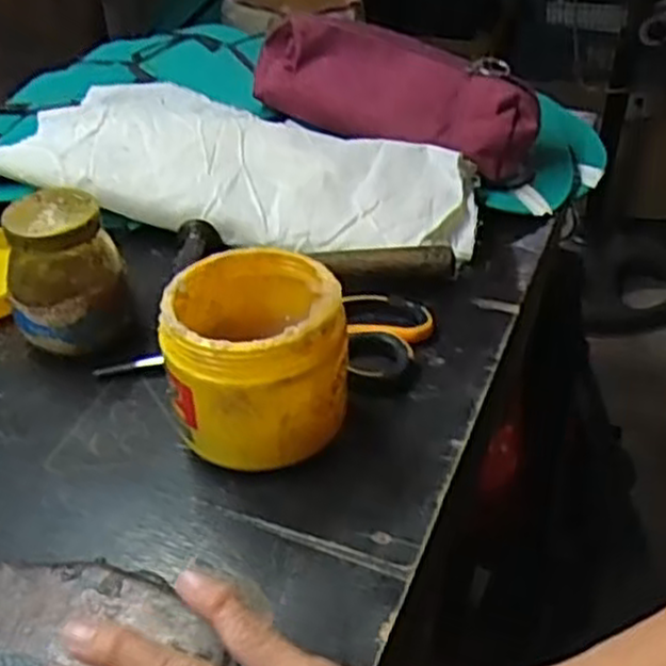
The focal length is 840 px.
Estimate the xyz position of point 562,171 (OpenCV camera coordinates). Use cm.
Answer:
(18.3, -12.9, 67.1)

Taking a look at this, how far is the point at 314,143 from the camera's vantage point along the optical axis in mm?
637

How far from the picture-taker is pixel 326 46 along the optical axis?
676 mm

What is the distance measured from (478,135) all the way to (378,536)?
344 millimetres

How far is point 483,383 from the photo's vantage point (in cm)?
49.2

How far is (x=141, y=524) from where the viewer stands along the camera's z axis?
41.6 centimetres

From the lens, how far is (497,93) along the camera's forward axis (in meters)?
0.626

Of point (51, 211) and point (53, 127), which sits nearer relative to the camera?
point (51, 211)

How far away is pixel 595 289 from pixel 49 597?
1530 millimetres

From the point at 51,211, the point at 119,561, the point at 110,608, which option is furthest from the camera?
the point at 51,211

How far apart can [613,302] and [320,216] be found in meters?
1.258

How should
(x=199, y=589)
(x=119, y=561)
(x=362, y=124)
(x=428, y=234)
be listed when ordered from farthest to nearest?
(x=362, y=124) → (x=428, y=234) → (x=119, y=561) → (x=199, y=589)

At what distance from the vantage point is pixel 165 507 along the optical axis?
424 millimetres

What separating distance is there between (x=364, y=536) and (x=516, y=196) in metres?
0.337

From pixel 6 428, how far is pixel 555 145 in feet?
1.534

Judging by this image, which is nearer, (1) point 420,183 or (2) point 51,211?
(2) point 51,211

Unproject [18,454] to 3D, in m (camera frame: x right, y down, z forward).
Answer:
(-0.173, 0.067, 0.459)

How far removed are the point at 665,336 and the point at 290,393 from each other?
4.678ft

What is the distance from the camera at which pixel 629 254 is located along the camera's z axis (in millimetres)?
1804

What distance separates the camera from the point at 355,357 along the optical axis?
499 millimetres

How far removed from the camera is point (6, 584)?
0.367 m

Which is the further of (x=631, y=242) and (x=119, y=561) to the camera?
(x=631, y=242)

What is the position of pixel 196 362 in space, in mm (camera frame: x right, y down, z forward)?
(-65, 14, 396)
